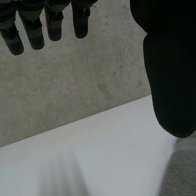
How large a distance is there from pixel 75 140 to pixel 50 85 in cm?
24.8

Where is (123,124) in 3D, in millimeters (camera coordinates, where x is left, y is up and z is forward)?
(-86, -90, 560)

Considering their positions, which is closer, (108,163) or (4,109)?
(108,163)

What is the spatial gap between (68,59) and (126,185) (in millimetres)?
489

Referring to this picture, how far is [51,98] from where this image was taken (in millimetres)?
642

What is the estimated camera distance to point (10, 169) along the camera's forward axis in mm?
442

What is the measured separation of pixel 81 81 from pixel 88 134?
0.768 feet

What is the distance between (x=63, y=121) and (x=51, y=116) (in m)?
0.051

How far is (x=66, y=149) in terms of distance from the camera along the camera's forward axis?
480 millimetres

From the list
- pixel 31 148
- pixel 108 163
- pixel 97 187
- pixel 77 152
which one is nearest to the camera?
pixel 97 187

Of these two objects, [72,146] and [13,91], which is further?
[13,91]

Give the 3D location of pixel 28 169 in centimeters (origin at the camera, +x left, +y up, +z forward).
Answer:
(18.9, -19.7, 42.2)

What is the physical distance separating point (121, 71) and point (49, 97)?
1.087ft

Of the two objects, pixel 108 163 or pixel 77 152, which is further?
pixel 77 152

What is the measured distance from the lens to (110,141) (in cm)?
46.9

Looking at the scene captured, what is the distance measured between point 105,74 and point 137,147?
366 millimetres

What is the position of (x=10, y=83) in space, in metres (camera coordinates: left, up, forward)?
(0.330, 0.056, 0.582)

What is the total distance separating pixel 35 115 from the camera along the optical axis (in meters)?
0.632

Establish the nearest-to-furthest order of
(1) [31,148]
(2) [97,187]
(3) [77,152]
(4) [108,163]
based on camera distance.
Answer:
(2) [97,187]
(4) [108,163]
(3) [77,152]
(1) [31,148]

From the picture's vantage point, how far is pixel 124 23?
68.0 cm

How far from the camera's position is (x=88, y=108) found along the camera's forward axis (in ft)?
2.300

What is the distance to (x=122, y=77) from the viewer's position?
2.381ft

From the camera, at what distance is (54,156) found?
0.459m
